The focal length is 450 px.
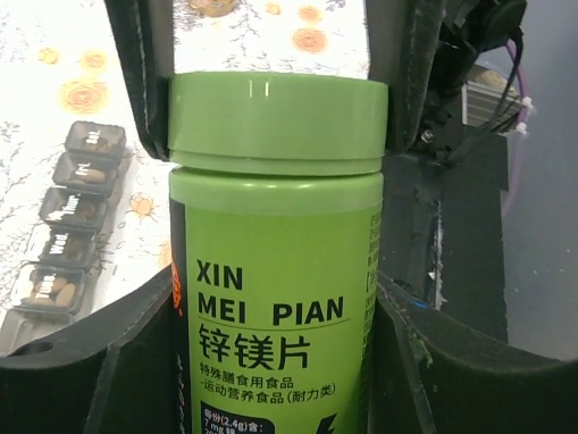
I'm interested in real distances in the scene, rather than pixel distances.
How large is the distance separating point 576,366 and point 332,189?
51 millimetres

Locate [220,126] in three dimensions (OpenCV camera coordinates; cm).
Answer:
(-1.3, -1.7, 8.2)

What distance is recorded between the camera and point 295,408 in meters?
0.091

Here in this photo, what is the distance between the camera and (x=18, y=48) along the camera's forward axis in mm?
376

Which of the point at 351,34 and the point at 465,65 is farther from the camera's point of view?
the point at 351,34

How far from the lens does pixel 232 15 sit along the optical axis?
1.451 feet

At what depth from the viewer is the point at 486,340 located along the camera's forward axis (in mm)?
82

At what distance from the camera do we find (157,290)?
10.8 cm

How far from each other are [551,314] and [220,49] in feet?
1.185

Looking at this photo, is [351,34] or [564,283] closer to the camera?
[564,283]

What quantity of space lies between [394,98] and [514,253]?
0.319 m

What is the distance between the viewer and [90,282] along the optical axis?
0.959ft

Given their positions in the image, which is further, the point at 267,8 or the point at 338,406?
the point at 267,8

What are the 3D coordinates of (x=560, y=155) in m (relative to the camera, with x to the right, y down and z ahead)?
(0.261, -0.060, 0.430)

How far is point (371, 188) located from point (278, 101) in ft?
0.087

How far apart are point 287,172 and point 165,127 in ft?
0.104

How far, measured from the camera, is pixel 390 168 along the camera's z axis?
0.386 metres

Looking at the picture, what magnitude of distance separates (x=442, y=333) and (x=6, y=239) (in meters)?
0.308

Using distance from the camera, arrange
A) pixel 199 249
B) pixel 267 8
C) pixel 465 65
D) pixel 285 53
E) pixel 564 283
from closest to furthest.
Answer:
pixel 199 249
pixel 564 283
pixel 465 65
pixel 285 53
pixel 267 8

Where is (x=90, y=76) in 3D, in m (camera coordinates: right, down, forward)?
(-0.170, -0.120, 0.375)

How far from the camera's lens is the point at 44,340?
0.078m

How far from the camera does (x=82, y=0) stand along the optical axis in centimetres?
41.7

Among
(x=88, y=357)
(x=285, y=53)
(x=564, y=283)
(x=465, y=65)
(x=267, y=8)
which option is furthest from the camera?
(x=267, y=8)
